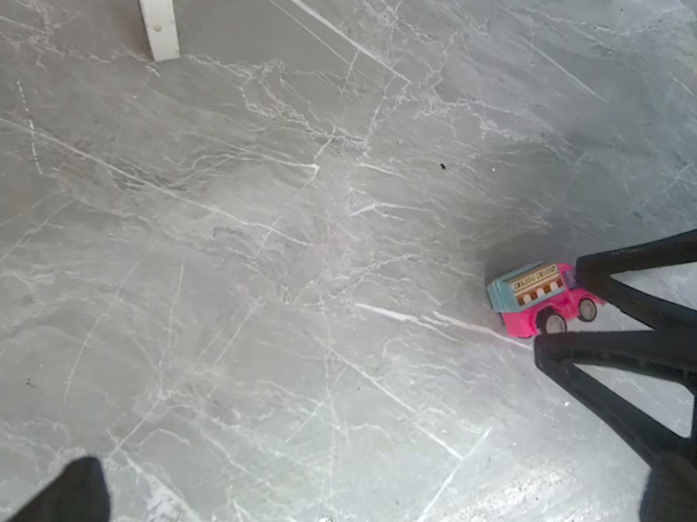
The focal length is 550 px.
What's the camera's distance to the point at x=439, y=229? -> approx. 289 millimetres
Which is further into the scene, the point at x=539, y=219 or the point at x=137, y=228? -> the point at x=539, y=219
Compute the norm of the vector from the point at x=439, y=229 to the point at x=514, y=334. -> approx. 62 millimetres
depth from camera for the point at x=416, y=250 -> approx. 285 millimetres
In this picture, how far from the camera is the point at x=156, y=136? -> approx. 258 millimetres
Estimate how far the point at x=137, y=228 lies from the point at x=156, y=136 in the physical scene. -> approx. 40 millimetres
